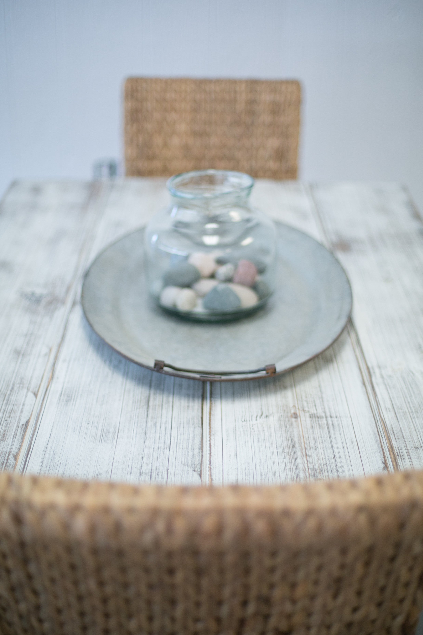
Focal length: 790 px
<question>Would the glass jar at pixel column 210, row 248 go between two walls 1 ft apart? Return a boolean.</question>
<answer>True</answer>
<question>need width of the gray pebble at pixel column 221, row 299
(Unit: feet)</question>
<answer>My estimate is 0.2 ft.</answer>
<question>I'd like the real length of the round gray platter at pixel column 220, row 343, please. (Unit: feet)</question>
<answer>1.3 ft, roughly.</answer>
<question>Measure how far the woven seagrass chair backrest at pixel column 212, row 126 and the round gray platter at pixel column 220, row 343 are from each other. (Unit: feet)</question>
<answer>Roughly 2.7 ft.</answer>
